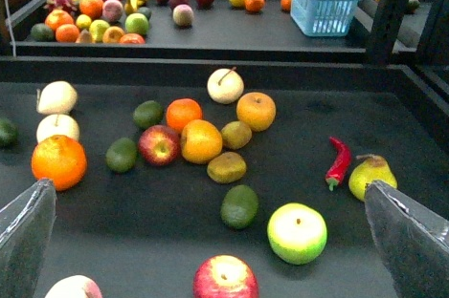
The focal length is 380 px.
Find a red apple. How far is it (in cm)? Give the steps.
Location: (226, 289)
Endpoints: (193, 292), (258, 292)
Span in pixels = 258 - 193 = 65 px
Real span: about 8.0 cm
Depth = focal length * real span / span in pixels = 380 * 8.0 / 65 = 46.8 cm
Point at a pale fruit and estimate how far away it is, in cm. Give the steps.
Location: (57, 98)
Endpoints: (39, 97), (77, 97)
Span in pixels = 77 - 39 = 38 px
Real span: about 8.5 cm
Depth = focal length * real span / span in pixels = 380 * 8.5 / 38 = 85.0 cm
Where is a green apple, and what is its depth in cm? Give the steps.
Location: (296, 227)
Endpoints: (283, 260), (309, 208)
Span in pixels = sqrt((309 - 283)^2 + (260 - 208)^2) = 58 px
Real span: about 8.7 cm
Depth = focal length * real span / span in pixels = 380 * 8.7 / 58 = 57.0 cm
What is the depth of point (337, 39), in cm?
144.6
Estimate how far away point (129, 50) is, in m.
1.12
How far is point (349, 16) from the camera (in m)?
1.43
